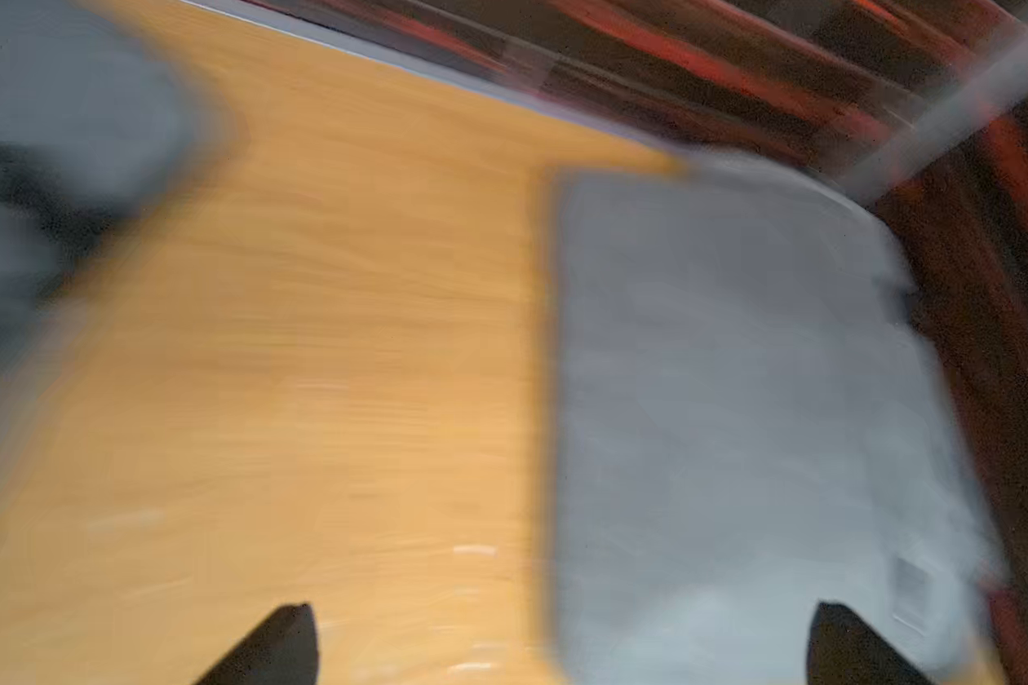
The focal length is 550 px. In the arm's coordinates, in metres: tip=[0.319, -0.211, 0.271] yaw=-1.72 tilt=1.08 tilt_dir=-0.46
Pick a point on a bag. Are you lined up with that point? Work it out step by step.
Bag: pixel (749, 421)
Spot straight below the gripper: (297, 643)
Error right in the image ~ 0.299 m
Error up in the image ~ 0.143 m
Image right, in the arm's axes = (cos(yaw), sin(yaw)) = (cos(-1.72), sin(-1.72)) = (-0.149, -0.989)
Image up, in the arm's axes = (-sin(yaw), cos(yaw)) = (0.989, -0.149)
Move = error right * image right + error up * image up = 0.299 * (-0.149, -0.989) + 0.143 * (0.989, -0.149) = (0.097, -0.317) m
New position = tip + move = (0.319, -0.211) + (0.097, -0.317) = (0.416, -0.528) m
Distance to move = sqrt(0.097**2 + (-0.317)**2) = 0.332 m
Lined up (within 0.02 m)? 0.332 >= 0.02, so no
